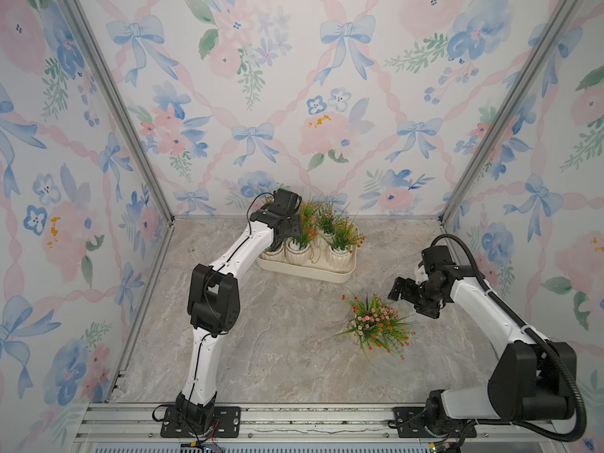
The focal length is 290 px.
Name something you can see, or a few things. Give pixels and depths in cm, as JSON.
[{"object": "centre small potted gypsophila", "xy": [326, 217], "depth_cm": 103.6}, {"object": "large pink flowered potted plant", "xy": [377, 324], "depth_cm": 76.3}, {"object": "front left potted gypsophila", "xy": [345, 233], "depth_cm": 98.3}]
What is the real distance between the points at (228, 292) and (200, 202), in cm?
76.9
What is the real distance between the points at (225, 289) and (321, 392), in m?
0.468
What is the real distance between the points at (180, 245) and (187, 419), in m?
0.650
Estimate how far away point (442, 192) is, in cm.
118.8
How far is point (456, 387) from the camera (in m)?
0.819
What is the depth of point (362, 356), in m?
0.874
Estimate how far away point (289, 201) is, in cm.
77.2
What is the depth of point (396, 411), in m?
0.770
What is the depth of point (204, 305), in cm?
58.2
